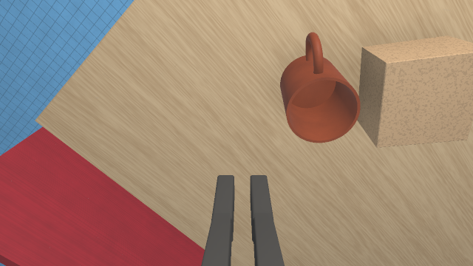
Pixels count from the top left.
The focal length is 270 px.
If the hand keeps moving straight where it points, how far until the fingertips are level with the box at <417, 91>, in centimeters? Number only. 16.1
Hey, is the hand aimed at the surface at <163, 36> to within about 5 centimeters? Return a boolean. false
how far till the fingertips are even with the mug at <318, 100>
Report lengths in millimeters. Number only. 241
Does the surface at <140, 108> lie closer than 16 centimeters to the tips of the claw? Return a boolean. false
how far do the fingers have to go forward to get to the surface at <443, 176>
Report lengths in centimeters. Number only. 24.6
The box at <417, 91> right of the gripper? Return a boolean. true
